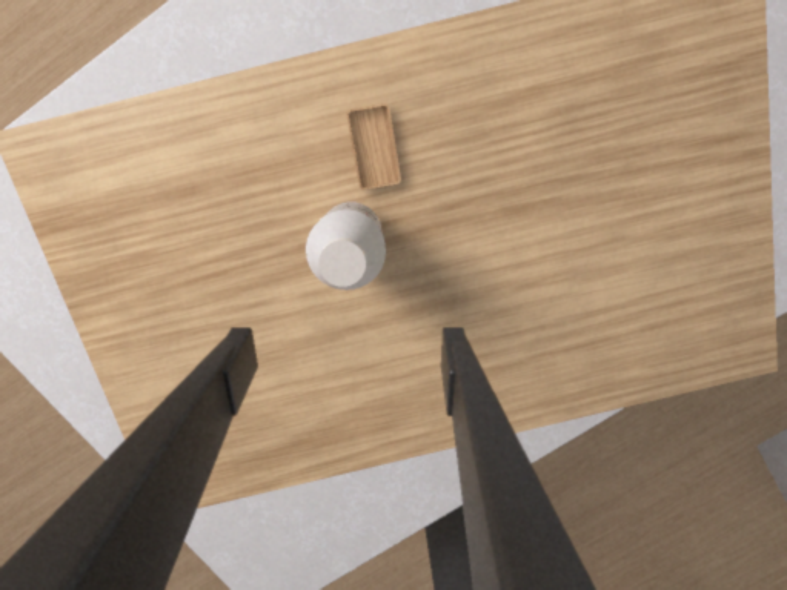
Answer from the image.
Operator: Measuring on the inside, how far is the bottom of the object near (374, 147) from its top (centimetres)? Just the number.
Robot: 0.8
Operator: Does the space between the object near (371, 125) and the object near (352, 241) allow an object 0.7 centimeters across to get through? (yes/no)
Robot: yes
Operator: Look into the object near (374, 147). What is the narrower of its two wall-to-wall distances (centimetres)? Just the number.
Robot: 3.5
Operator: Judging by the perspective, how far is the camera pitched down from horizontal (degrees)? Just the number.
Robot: 75
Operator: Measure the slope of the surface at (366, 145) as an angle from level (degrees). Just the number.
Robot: 0
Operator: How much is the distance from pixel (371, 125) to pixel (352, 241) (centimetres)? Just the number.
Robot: 17.4
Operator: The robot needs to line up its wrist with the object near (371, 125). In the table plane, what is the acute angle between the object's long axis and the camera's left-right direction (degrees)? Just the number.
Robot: 80
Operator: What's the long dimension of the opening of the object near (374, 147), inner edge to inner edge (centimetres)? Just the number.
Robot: 6.6
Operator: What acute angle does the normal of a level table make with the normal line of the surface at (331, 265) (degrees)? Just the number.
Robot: 0
